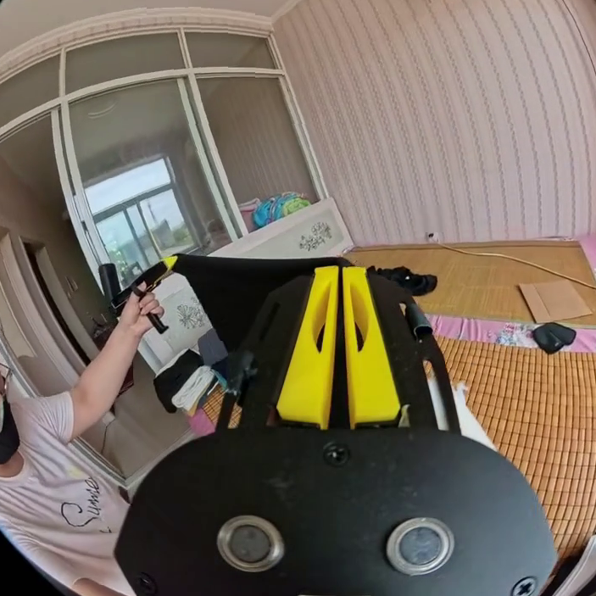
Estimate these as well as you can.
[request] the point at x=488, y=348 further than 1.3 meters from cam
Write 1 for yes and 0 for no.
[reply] 0
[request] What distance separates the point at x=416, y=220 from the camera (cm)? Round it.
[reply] approximately 170 centimeters
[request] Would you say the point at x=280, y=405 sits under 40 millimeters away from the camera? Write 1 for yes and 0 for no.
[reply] 0
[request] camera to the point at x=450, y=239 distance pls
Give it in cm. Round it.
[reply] approximately 158 centimeters
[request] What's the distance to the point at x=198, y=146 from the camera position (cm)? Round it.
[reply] approximately 144 centimeters
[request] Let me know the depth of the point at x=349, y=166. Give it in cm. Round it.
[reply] approximately 183 centimeters
